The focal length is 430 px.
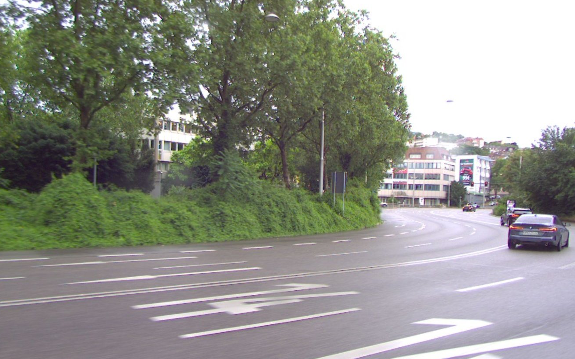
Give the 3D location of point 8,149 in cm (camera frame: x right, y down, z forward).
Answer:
(-1877, -196, 2738)

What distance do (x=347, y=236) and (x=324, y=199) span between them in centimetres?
1156

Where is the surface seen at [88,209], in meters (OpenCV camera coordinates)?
(-8.46, 1.19, 17.50)

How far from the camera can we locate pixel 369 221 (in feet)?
124

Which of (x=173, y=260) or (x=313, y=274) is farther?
(x=173, y=260)

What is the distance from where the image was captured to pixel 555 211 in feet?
195

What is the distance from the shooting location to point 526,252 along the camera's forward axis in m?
16.1

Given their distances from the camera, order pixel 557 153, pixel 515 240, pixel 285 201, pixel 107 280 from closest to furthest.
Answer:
pixel 107 280 < pixel 515 240 < pixel 285 201 < pixel 557 153

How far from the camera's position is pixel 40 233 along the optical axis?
52.4 ft

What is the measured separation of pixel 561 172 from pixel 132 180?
5086cm

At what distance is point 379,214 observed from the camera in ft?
161

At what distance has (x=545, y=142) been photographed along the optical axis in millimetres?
60746

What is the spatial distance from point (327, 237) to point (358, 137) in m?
22.2

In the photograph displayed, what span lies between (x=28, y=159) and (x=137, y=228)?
16.4 m

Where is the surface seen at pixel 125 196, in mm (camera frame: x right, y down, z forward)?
(-7736, 763, 19889)

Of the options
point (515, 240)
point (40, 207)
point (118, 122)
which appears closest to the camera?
point (40, 207)

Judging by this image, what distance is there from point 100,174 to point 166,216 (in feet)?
51.0

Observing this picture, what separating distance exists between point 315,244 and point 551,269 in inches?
325

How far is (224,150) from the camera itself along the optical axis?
22.5m

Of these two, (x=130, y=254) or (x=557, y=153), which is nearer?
(x=130, y=254)

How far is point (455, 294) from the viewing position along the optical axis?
26.0 feet

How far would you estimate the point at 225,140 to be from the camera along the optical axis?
25.7 meters

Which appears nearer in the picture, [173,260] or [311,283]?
[311,283]
